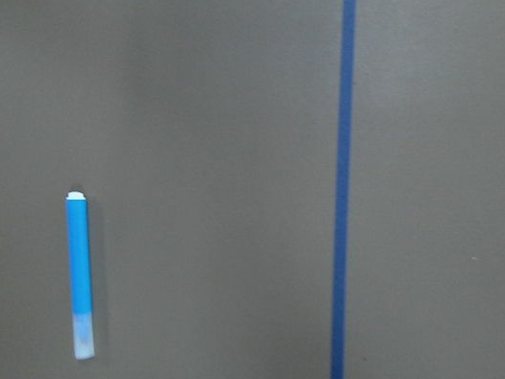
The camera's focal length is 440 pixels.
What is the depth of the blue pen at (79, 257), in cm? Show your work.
Real size ≈ 13.9 cm
Endpoints: (76, 191), (84, 357)
Apparent size = √((84 - 76)² + (357 - 191)²) = 166 px
Depth = focal length × real size / apparent size = 440 × 13.9 / 166 = 36.8 cm
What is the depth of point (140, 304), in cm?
36.9
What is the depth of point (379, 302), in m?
0.35
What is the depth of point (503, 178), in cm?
33.6
